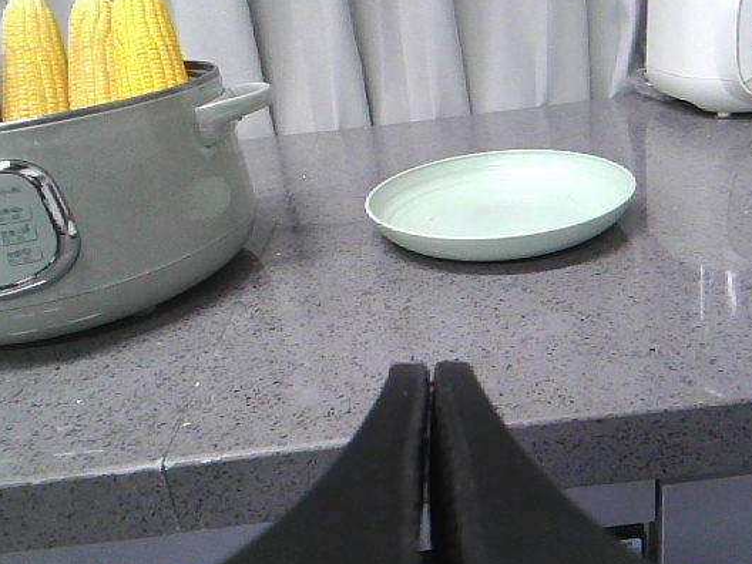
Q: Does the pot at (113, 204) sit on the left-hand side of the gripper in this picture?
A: Yep
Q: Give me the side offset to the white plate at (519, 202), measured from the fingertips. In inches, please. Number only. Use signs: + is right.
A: 3.0
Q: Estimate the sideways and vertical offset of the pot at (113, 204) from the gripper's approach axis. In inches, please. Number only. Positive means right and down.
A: -6.9, 2.1
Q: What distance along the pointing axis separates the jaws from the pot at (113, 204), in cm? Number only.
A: 28.2
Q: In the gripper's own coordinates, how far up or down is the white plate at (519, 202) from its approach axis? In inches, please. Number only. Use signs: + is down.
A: 4.0
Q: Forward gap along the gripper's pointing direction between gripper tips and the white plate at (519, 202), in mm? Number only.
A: 428
